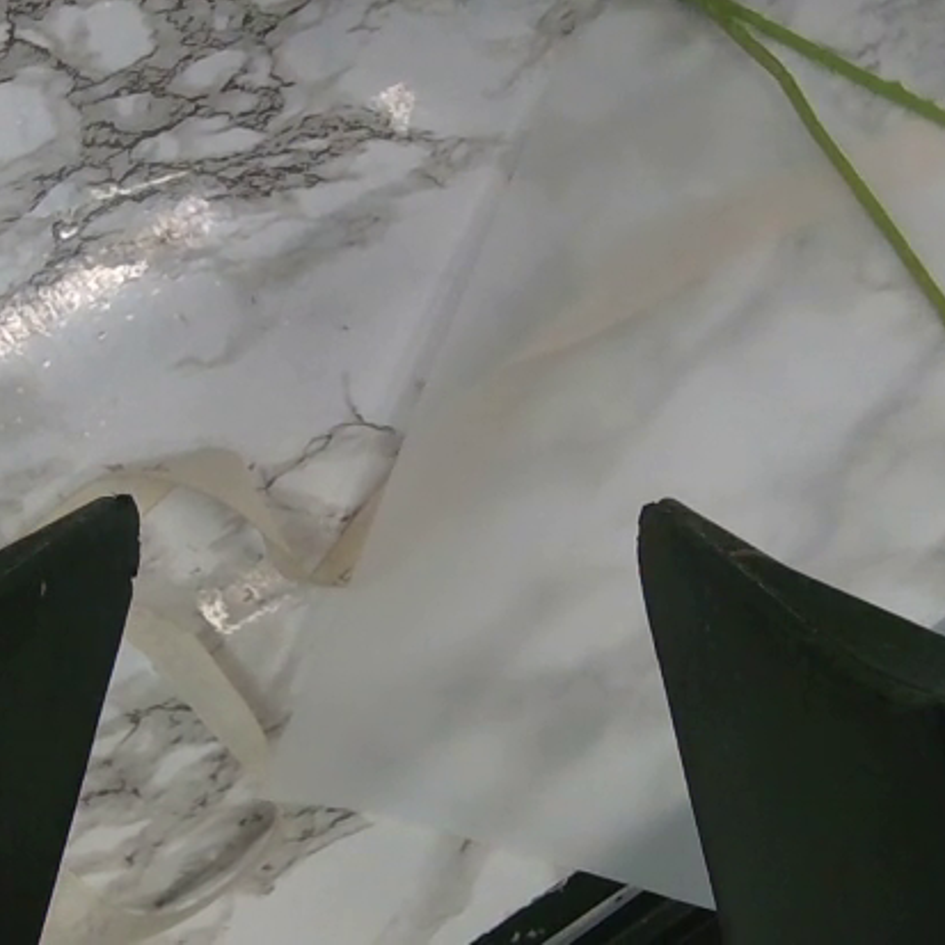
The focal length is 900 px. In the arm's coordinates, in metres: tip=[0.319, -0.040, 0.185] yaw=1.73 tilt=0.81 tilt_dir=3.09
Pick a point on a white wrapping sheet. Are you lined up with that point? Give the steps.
White wrapping sheet: pixel (687, 326)
Going straight down, the gripper lands at: (300, 419)
Gap right in the picture ≈ 0.147 m
Gap up in the picture ≈ 0.033 m
Picture right, in the arm's axes = (cos(yaw), sin(yaw)) = (cos(1.73), sin(1.73)) = (-0.159, 0.987)
Picture up, in the arm's axes = (-sin(yaw), cos(yaw)) = (-0.987, -0.159)
Move = gap right × picture right + gap up × picture up = 0.147 × (-0.159, 0.987) + 0.033 × (-0.987, -0.159) = (-0.056, 0.140) m
Target = tip + move = (0.319, -0.040) + (-0.056, 0.140) = (0.263, 0.100) m
Distance to move = √((-0.056)² + 0.140²) = 0.151 m
Lined up (within 0.02 m)? 0.151 ≥ 0.02, so no
